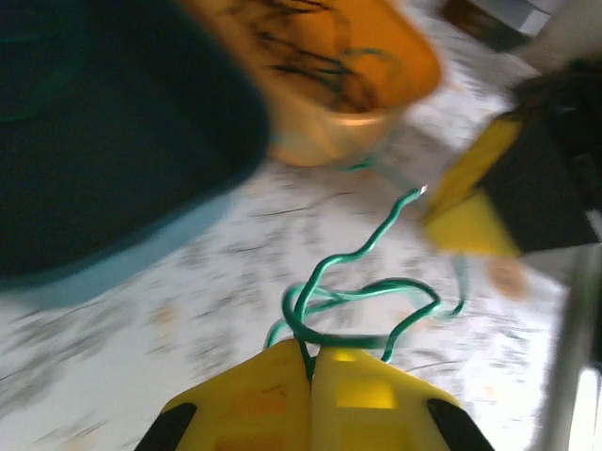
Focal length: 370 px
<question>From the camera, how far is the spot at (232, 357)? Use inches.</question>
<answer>Estimated at 7.5 inches.</answer>
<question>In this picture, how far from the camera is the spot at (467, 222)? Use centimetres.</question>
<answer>Somewhere near 15.6 centimetres.</answer>
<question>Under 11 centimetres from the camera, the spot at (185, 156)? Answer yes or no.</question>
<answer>No</answer>
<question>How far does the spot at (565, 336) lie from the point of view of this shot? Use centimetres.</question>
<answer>27.5 centimetres.</answer>
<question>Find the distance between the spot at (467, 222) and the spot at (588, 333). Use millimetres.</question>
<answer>About 218 millimetres, straight-line.</answer>
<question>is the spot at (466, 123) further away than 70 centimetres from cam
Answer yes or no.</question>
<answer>No</answer>
